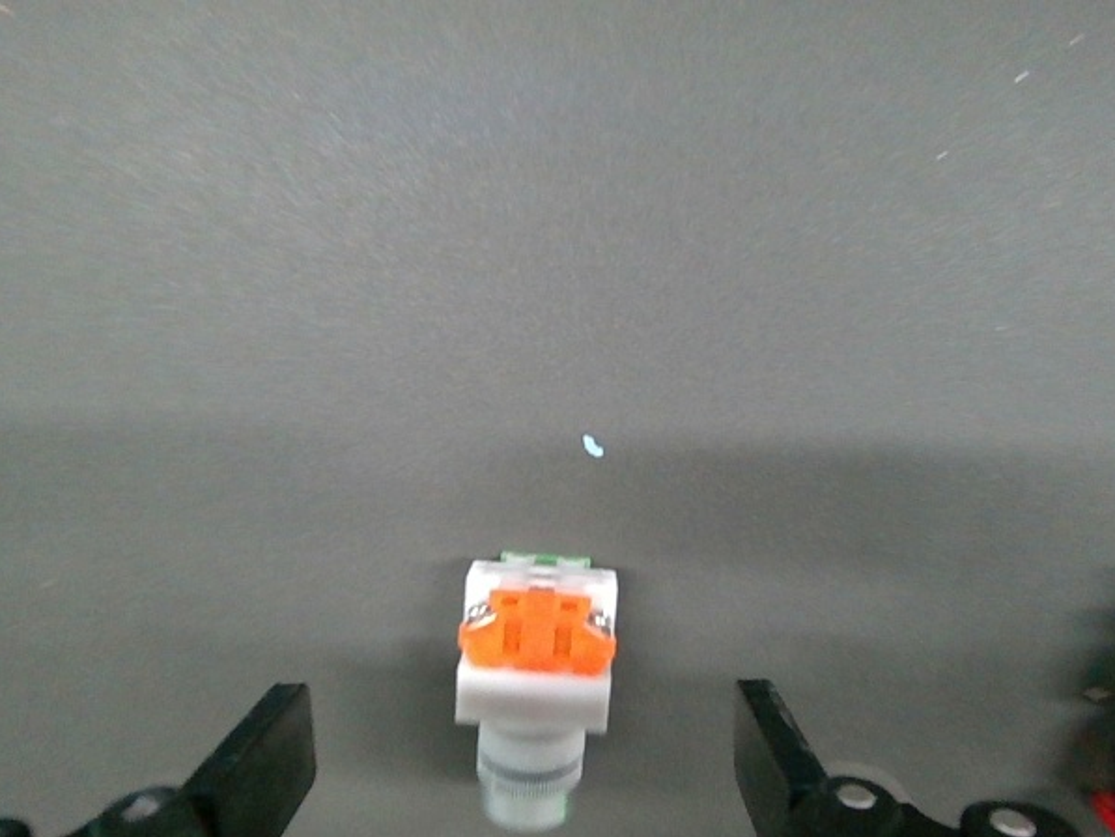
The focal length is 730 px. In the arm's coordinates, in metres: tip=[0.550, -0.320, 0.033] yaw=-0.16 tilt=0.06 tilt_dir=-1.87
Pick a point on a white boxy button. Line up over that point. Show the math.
White boxy button: pixel (538, 695)
Spot straight below the gripper: (528, 710)
Offset right in the image ~ 0.002 m
Offset up in the image ~ 0.003 m
Image right, in the arm's axes = (cos(yaw), sin(yaw)) = (cos(-0.16), sin(-0.16)) = (0.987, -0.159)
Image up, in the arm's axes = (-sin(yaw), cos(yaw)) = (0.159, 0.987)
Move = offset right * image right + offset up * image up = 0.002 * (0.987, -0.159) + 0.003 * (0.159, 0.987) = (0.002, 0.003) m
New position = tip + move = (0.550, -0.320) + (0.002, 0.003) = (0.552, -0.317) m
Length of the move = sqrt(0.002**2 + 0.003**2) = 0.004 m
Lined up before the move (within 0.02 m)? 0.004 < 0.02, so yes
